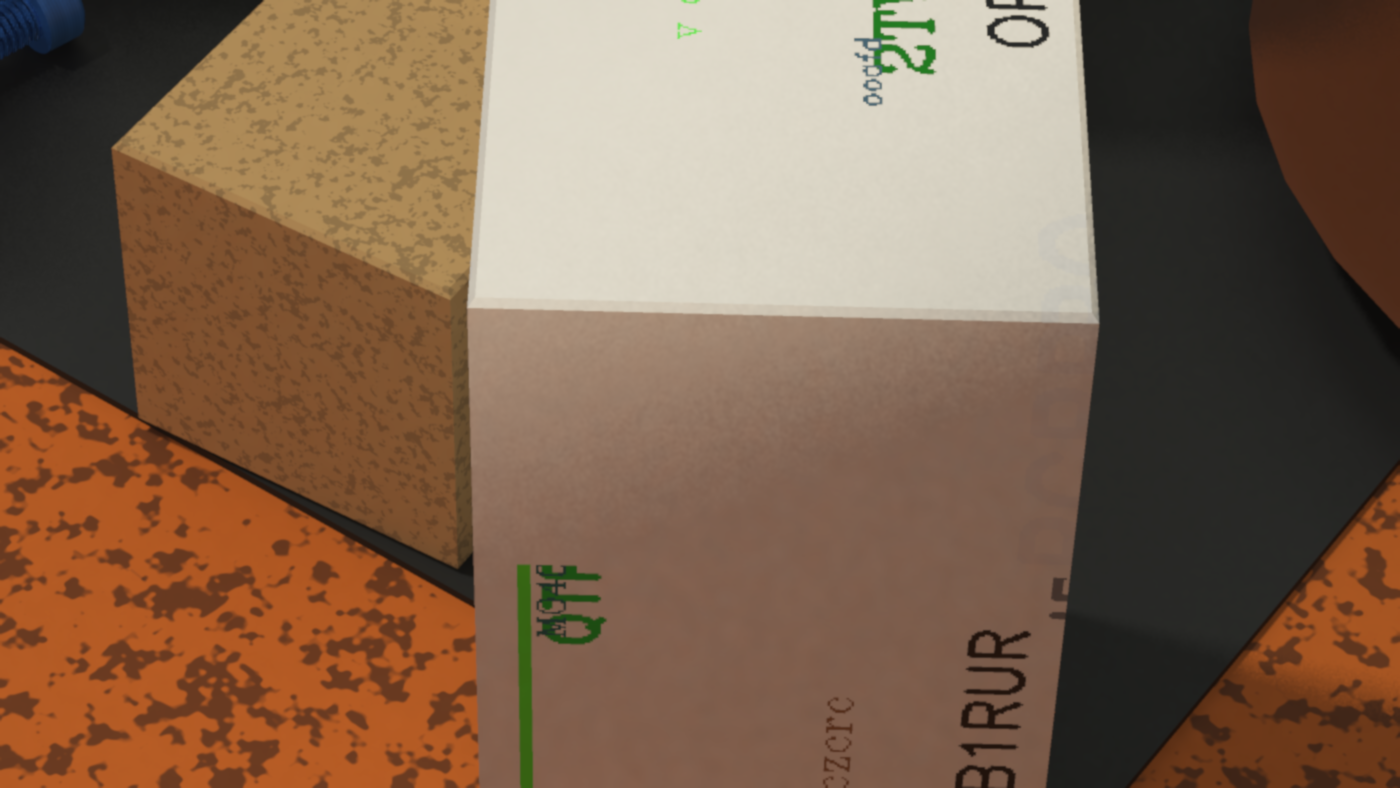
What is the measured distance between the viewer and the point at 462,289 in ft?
1.910

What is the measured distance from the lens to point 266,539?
62.3 centimetres

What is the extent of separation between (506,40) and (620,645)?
70 mm

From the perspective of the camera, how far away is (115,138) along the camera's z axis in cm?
67.6

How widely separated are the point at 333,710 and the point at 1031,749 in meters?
0.114

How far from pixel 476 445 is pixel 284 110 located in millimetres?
123

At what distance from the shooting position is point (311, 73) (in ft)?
1.996

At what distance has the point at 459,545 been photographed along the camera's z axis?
61.4 centimetres

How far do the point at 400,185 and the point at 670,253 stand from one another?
11.7 centimetres

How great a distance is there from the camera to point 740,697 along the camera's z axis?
52.2 centimetres

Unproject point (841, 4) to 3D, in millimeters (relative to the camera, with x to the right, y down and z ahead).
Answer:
(16, -44, 511)

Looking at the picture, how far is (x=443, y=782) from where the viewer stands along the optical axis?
1.949 feet

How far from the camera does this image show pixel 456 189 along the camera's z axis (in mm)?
593

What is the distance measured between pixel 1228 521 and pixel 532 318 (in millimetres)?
176

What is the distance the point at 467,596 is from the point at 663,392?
13.4 centimetres

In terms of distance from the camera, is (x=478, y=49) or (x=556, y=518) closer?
(x=556, y=518)

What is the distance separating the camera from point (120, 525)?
62.4 cm

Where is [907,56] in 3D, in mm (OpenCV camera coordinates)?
(23, -37, 505)

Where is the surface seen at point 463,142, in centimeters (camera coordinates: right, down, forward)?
(-3.1, -3.3, 60.0)

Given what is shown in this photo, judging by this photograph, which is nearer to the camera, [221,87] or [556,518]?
[556,518]

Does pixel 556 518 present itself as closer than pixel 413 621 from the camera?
Yes
